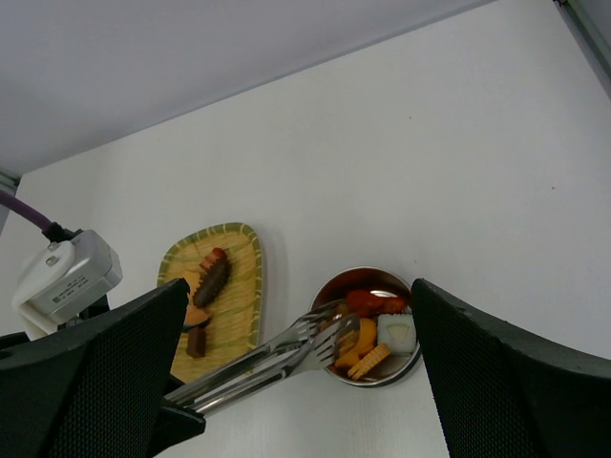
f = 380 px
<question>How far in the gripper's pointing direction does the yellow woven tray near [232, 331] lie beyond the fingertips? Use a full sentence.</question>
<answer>Looking down the gripper's axis, the fingertips are behind the yellow woven tray by 127 mm.</answer>
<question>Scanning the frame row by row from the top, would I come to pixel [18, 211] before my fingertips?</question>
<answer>Yes.</answer>
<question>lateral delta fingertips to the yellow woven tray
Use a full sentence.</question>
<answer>In the left-right direction, the yellow woven tray is displaced from the claw by 88 mm left.</answer>
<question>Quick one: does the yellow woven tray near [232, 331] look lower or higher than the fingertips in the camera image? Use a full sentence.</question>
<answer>The yellow woven tray near [232, 331] is lower in the camera image.</answer>
